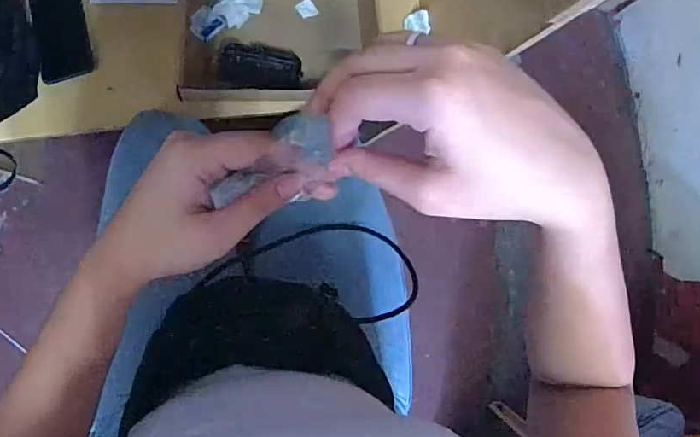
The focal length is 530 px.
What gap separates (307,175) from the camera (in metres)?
0.303

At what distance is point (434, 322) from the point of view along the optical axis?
4.198 feet

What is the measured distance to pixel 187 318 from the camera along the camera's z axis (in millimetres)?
416

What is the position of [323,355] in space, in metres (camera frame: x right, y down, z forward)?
(-0.019, 0.118, 0.442)

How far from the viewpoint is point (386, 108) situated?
0.235 meters

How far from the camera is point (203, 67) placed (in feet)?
2.172

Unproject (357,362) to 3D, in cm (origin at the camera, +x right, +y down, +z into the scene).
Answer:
(1.0, 12.7, 45.3)

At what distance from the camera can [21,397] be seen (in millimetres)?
278

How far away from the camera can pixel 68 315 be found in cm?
27.8

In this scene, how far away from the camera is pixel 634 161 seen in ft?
5.207

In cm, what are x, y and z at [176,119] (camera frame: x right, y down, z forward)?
(-21.6, -12.5, 62.5)

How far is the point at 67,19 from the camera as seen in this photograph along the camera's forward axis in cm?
62.5
